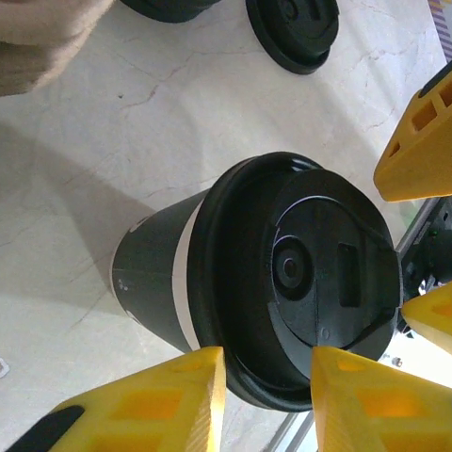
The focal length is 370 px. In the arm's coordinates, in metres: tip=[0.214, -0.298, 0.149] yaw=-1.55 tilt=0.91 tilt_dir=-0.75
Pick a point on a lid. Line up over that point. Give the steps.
Lid: at (296, 30)
Where the gripper would land: (243, 361)
Gap right in the picture ≈ 0.120 m
Gap up in the picture ≈ 0.209 m
Picture right, in the arm's axes = (cos(yaw), sin(yaw)) = (cos(-1.55), sin(-1.55)) = (0.021, -1.000)
Picture up, in the arm's axes = (-sin(yaw), cos(yaw)) = (1.000, 0.021)
Move = gap right × picture right + gap up × picture up = 0.120 × (0.021, -1.000) + 0.209 × (1.000, 0.021) = (0.212, -0.116) m
Goal = tip + move = (0.214, -0.298) + (0.212, -0.116) = (0.426, -0.414) m
Length of the move = √(0.212² + (-0.116)²) = 0.242 m
Already lined up (within 0.02 m)? 0.242 ≥ 0.02, so no
